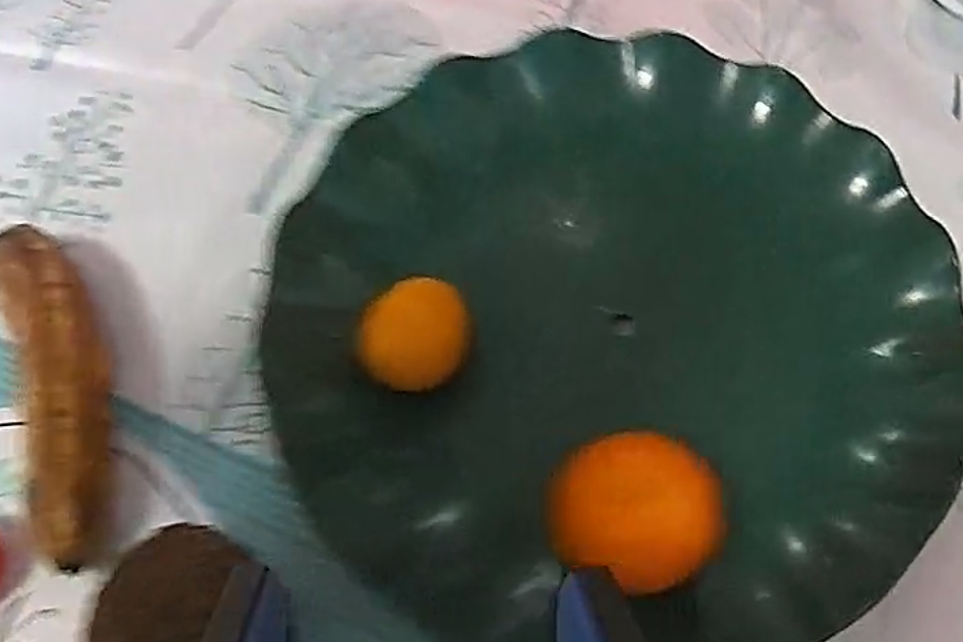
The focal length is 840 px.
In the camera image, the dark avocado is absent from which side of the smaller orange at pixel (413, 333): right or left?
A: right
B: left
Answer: A
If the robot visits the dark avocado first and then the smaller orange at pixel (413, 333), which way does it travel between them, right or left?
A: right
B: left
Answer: A
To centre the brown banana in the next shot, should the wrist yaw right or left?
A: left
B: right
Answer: A
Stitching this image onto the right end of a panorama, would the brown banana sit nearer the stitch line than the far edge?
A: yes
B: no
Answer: A
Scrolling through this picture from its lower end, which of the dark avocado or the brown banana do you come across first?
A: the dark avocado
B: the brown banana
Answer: A
